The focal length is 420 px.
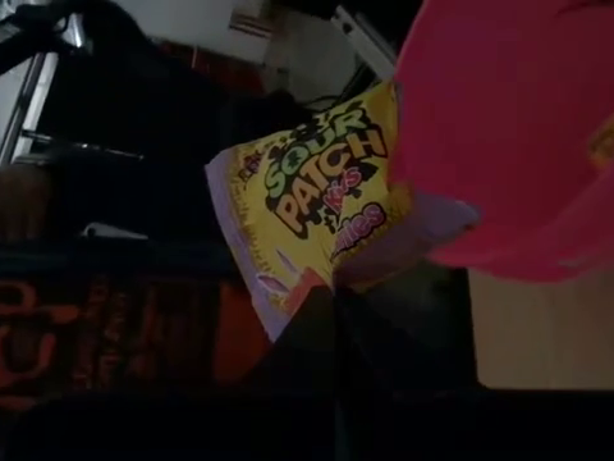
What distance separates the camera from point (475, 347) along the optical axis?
310mm

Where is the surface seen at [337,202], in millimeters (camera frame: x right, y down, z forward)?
(8, -7, 106)

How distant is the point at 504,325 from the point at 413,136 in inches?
5.92

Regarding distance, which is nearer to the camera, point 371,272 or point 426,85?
point 371,272

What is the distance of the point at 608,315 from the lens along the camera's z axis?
0.729ft

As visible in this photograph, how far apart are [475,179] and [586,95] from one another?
72 millimetres

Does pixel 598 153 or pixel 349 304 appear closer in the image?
pixel 349 304

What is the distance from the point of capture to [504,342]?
0.934 ft

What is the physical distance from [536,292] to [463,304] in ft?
0.23

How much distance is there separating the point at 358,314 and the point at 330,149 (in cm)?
4.5

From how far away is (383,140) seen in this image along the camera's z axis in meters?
0.10

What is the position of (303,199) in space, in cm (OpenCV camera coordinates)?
(-0.1, -0.8, 11.2)

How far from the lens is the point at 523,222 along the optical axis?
8.59 inches

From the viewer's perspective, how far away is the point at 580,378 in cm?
23.1

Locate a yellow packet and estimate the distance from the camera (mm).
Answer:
(311, 204), 110 mm

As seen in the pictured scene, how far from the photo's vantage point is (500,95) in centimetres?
22.9

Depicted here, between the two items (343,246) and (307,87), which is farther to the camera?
(307,87)

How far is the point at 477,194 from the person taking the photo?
22.6 cm
